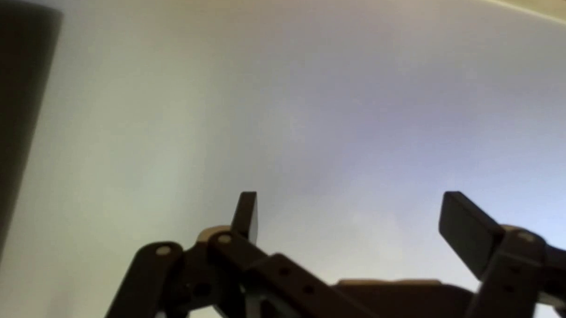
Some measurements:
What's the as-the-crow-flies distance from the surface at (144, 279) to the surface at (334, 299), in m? approx 0.052 metres
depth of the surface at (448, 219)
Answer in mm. Around 153 millimetres.
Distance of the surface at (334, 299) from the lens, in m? It's 0.078 metres away.
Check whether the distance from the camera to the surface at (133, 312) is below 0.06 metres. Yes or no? no
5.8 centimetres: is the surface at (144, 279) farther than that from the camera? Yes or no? yes
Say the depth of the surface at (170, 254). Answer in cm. I'd say 10.4 centimetres.
